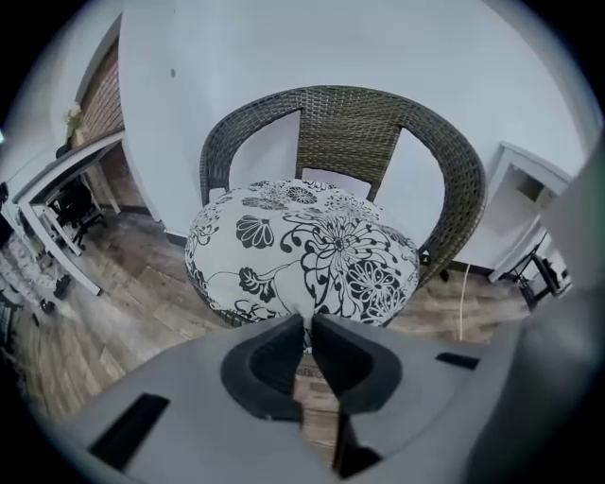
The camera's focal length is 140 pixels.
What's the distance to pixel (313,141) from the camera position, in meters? About 0.362m.
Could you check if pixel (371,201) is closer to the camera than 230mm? nope
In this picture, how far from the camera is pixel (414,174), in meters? It's roughly 0.413m from the lens.
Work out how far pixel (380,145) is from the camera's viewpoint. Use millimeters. Roughly 303mm.
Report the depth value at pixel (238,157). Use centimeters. Approximately 41.3cm.
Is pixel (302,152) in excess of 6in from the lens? yep
